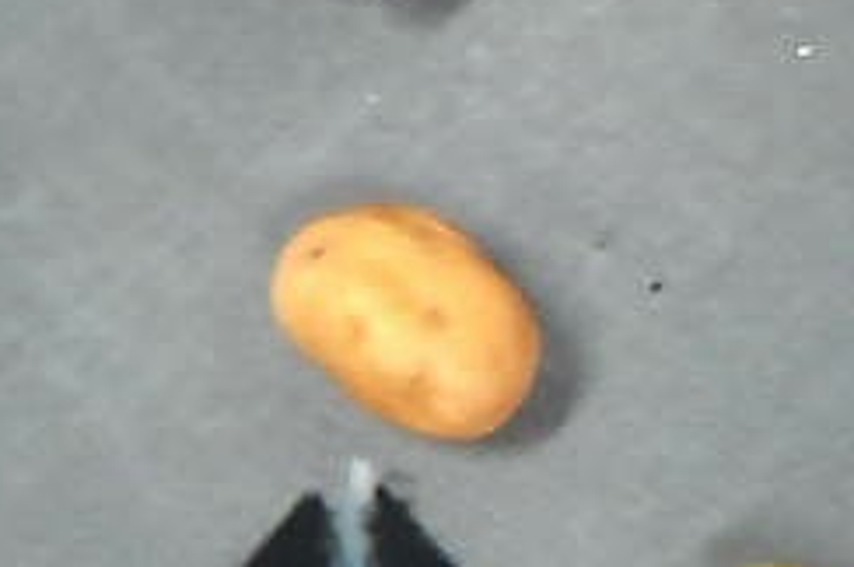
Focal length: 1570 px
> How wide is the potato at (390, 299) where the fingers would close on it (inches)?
2.4 inches
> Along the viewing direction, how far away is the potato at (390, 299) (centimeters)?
48.0 centimeters
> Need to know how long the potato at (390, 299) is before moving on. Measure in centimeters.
8.7 centimeters
